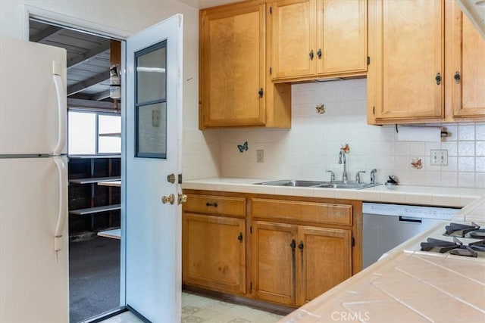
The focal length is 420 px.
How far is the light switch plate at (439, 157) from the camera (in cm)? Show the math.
Endpoints: (430, 157), (448, 157)
True size ≈ 12.3 cm
Apparent size = 448 − 430 = 18 px
Depth = focal length × true size / apparent size = 420 × 12.3 / 18 = 287.0 cm
